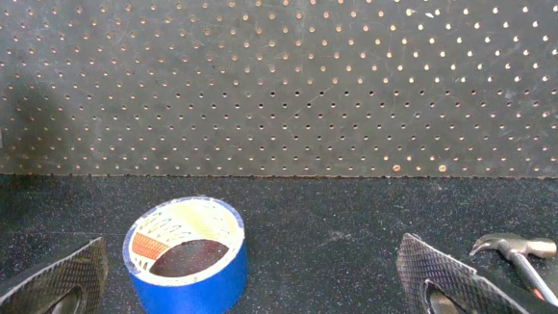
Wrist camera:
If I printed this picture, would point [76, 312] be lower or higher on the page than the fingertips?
Lower.

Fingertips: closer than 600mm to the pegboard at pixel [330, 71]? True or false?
True.

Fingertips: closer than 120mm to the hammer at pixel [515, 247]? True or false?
False.

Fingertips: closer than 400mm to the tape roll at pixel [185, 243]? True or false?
True.

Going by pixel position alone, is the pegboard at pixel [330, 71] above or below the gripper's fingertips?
Above.

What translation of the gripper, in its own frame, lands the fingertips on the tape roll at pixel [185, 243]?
67mm to the left, 149mm down, 142mm forward.

